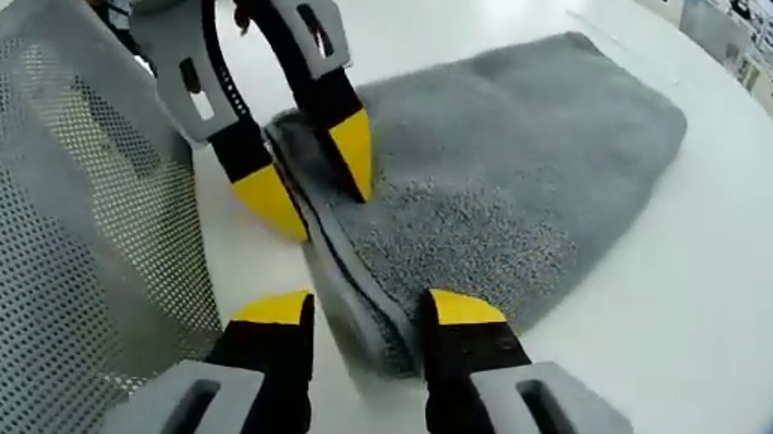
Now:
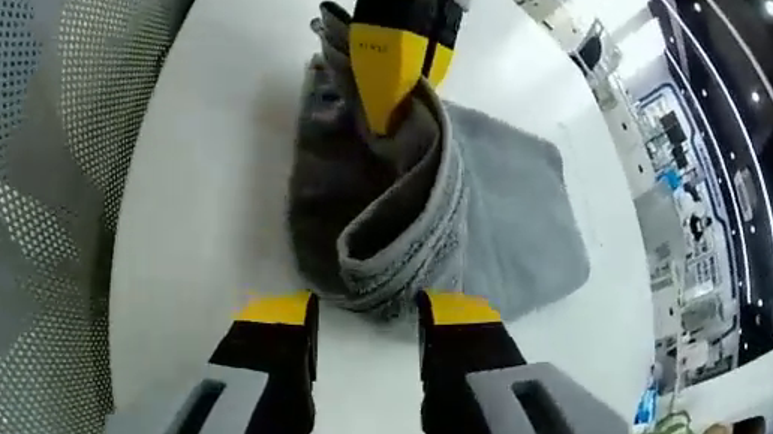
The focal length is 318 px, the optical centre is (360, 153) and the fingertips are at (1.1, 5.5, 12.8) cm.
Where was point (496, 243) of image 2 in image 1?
[579, 148]
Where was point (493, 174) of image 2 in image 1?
[534, 92]
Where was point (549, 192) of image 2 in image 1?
[595, 71]
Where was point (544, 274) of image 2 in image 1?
[644, 145]
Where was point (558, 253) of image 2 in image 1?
[642, 118]
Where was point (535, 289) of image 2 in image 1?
[643, 165]
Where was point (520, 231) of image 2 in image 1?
[592, 122]
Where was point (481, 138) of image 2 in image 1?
[503, 72]
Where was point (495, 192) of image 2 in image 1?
[547, 106]
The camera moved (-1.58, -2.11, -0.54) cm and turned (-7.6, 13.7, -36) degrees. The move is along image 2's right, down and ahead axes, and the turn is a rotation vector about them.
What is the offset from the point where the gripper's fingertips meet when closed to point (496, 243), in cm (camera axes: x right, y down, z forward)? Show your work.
Same point in image 1: (579, 148)
Lens distortion: too large to triangulate
Estimated depth ≈ 21.4 cm
Right of the camera ≈ 10.1 cm
Down from the camera ≈ 6.7 cm
Offset = (right, down, depth) - fingertips = (10.1, 6.7, 21.4) - (1.1, 5.5, 12.8) = (9.0, 1.2, 8.6) cm
Between the fingers? no
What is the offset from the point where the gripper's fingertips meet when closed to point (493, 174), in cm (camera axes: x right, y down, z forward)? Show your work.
Same point in image 1: (534, 92)
Lens distortion: too large to triangulate
Estimated depth ≈ 24.8 cm
Right of the camera ≈ 11.1 cm
Down from the camera ≈ 1.7 cm
Offset = (right, down, depth) - fingertips = (11.1, 1.7, 24.8) - (1.1, 5.5, 12.8) = (10.0, -3.8, 12.0) cm
Between the fingers? no
